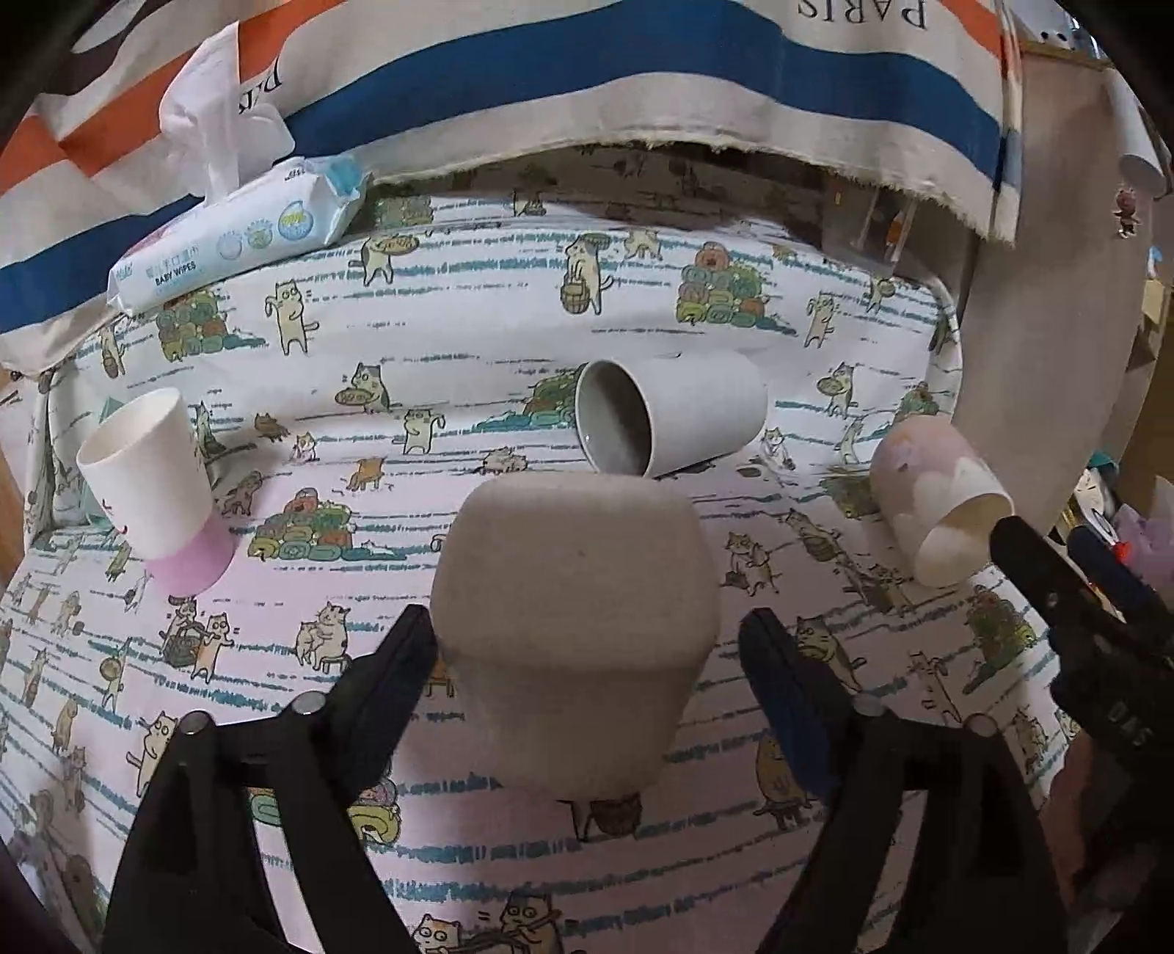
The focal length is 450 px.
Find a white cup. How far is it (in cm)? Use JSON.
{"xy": [625, 439], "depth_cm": 31.3}
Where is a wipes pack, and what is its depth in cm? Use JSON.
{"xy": [303, 203], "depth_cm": 19.5}
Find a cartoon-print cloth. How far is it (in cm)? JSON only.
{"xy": [356, 382], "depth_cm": 26.9}
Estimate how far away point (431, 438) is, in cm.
32.4
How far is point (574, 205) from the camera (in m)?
0.316
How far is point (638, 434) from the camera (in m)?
0.316
